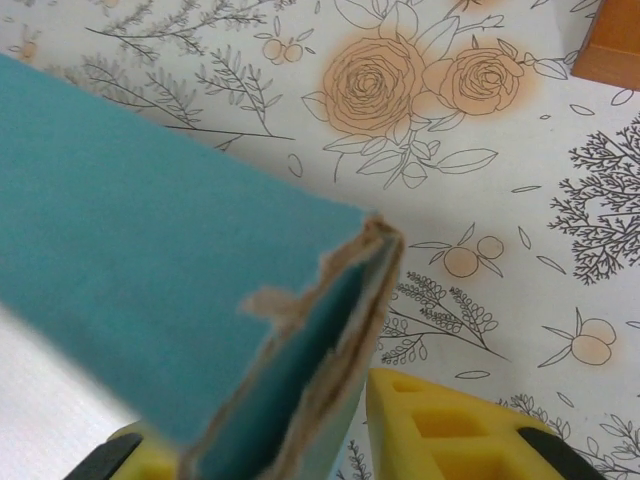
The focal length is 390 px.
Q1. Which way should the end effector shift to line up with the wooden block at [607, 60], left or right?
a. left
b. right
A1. b. right

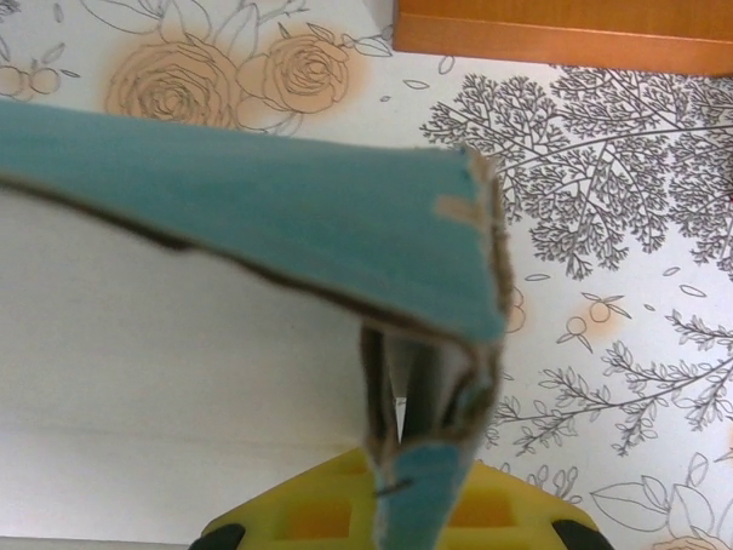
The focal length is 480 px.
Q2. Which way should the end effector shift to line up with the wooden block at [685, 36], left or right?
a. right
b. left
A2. a. right

